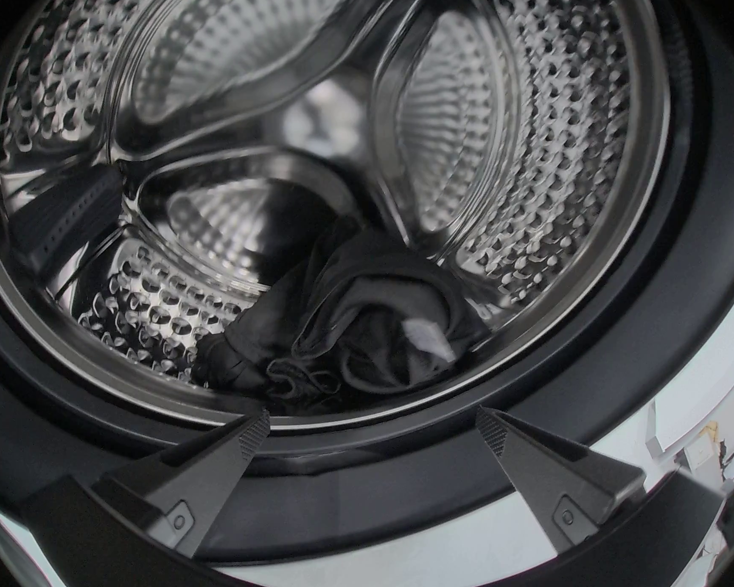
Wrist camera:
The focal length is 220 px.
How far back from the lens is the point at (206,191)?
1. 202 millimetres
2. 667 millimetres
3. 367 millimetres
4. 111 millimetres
1. 202 millimetres
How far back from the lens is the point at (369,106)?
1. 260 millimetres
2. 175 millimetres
2. 175 millimetres
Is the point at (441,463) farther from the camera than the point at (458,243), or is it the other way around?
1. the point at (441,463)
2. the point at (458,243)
2. the point at (458,243)
